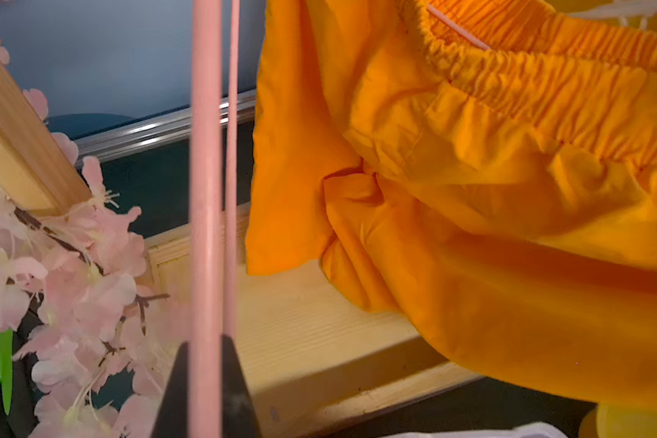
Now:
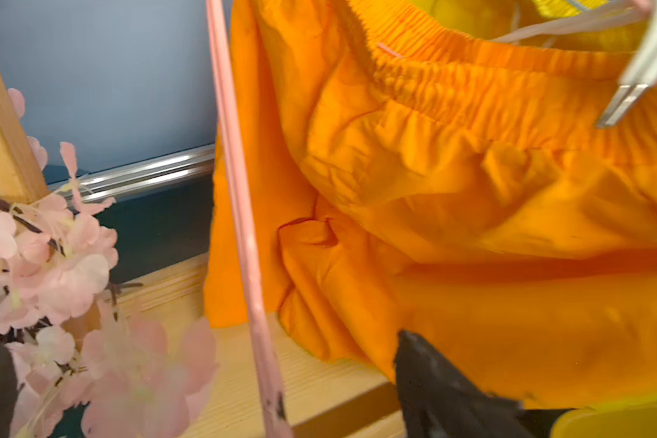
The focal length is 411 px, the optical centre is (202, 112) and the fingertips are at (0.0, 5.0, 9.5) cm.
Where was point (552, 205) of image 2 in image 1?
[628, 224]
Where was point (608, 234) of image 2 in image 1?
out of view
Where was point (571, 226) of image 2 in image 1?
[650, 244]
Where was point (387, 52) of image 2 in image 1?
[444, 25]
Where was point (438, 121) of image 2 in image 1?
[499, 112]
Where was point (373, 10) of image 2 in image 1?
out of view
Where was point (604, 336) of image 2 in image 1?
out of view
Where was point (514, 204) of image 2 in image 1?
[581, 217]
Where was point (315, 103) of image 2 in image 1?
[359, 73]
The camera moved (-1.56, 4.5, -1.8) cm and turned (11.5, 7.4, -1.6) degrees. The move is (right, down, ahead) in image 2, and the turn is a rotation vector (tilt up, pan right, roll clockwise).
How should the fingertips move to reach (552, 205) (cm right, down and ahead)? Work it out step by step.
In image 1: (628, 224)
Lens distortion: small
With the camera's turn undone = (628, 224) rotated by (-11.5, -7.4, 1.6) degrees = (553, 311)
Disparity in y = 311 - 205 = 106 px
Pixels from centre = 311 - 112 = 199 px
Depth = (focal length · move down - pixels from centre · move ahead) / disparity = (411 · 4.5 - 199 · (-1.8)) / 106 = (1849.5 - (-358.2)) / 106 = 2207.7 / 106 = 20.8 cm
Right of the camera ≈ 17.7 cm
Down from the camera ≈ 4.3 cm
From the fingertips = (right, down, depth) - fingertips = (17.7, 4.3, 20.8) - (0.0, 5.0, 9.5) = (17.7, -0.7, 11.3) cm
If I closed now, would that point be between the fingertips? no
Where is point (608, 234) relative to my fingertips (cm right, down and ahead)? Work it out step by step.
In image 1: out of view, so can't triangulate
Depth ≈ 20.5 cm
Right of the camera ≈ 20.4 cm
Down from the camera ≈ 5.6 cm
From the fingertips = (right, down, depth) - fingertips = (20.4, 5.6, 20.5) - (0.0, 5.0, 9.5) = (20.4, 0.6, 11.0) cm
If I closed now, would that point be between the fingertips? no
